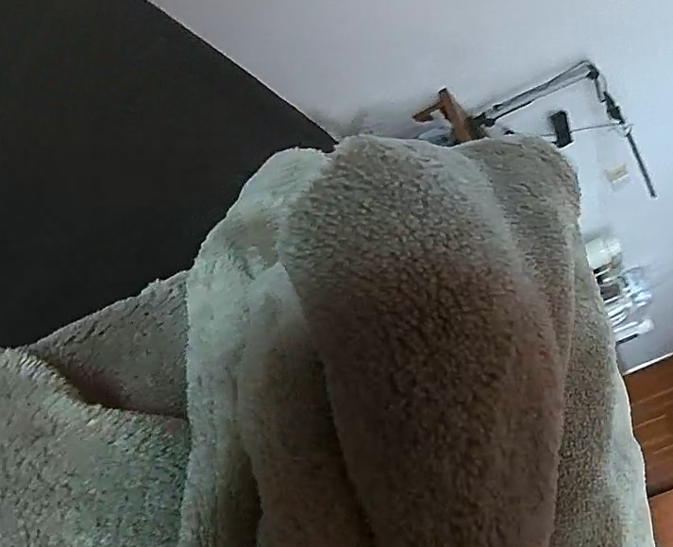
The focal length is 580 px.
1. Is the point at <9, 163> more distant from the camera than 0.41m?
No
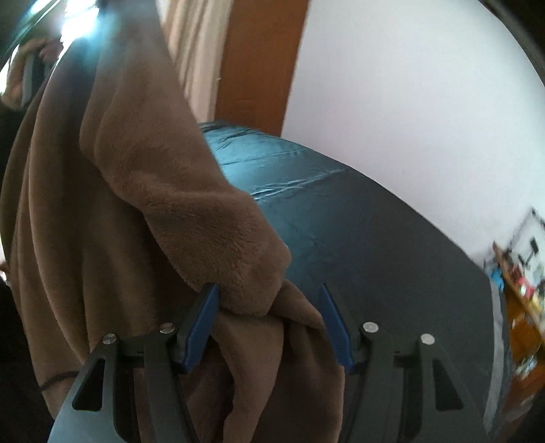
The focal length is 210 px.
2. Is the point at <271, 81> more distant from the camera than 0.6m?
Yes
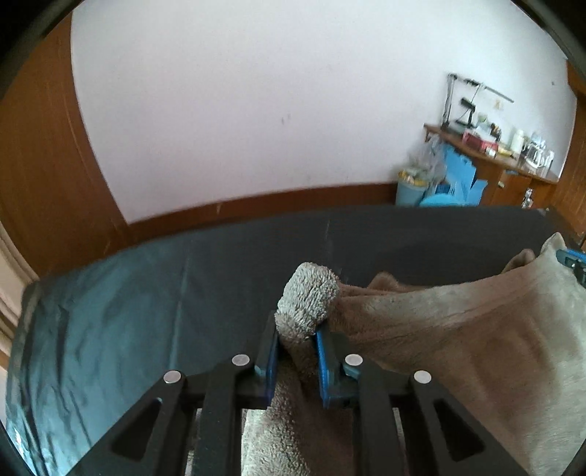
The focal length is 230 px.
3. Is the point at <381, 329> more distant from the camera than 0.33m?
No
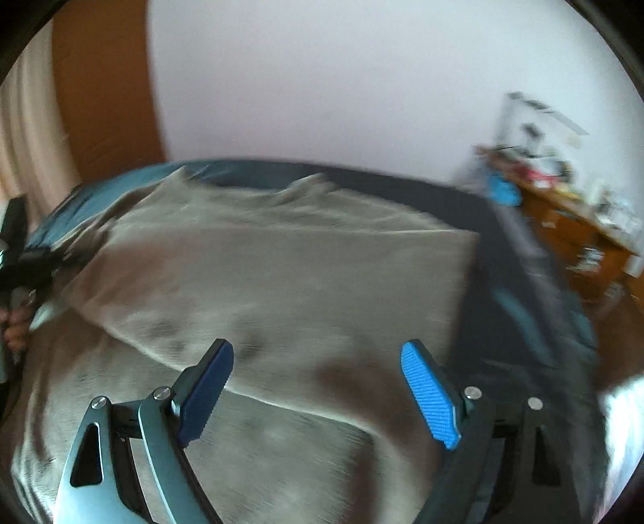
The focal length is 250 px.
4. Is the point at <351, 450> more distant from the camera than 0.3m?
No
